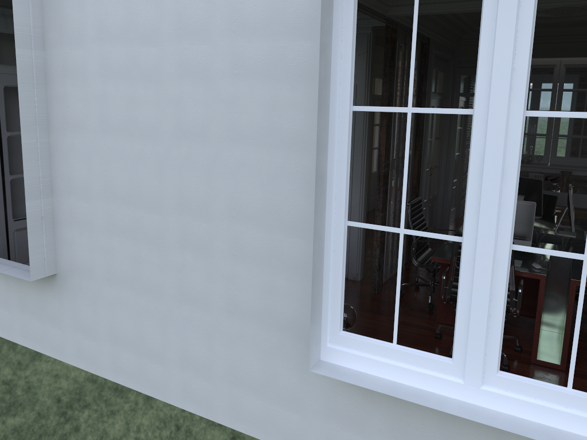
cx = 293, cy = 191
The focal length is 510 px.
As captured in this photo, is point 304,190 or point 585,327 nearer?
point 304,190

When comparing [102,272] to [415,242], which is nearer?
[102,272]

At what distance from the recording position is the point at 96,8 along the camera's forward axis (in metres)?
3.19

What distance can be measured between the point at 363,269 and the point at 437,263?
1.05 metres

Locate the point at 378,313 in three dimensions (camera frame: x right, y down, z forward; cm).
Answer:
(82, 117, 487)

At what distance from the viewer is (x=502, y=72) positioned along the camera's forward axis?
1993mm

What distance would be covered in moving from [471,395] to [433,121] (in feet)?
16.9

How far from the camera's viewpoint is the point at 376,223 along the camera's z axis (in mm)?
5264

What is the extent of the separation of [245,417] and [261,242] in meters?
1.11

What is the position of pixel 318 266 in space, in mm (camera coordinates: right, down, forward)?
(120, 359, 2444)

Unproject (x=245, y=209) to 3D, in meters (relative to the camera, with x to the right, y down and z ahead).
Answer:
(-0.27, 0.10, 2.85)

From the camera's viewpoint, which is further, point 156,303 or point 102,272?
point 102,272

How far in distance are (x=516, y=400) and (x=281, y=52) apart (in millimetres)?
1939

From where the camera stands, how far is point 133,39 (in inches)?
121

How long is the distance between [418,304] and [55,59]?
390 centimetres

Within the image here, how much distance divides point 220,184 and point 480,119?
147 centimetres

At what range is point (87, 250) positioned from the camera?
11.6 feet

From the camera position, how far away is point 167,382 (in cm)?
334

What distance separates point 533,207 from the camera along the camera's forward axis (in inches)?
165

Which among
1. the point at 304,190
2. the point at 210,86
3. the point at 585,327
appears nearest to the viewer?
the point at 304,190

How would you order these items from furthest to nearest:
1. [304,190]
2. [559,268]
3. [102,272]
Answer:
[559,268] > [102,272] > [304,190]

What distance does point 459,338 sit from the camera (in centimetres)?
224

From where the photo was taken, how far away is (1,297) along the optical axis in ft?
13.6
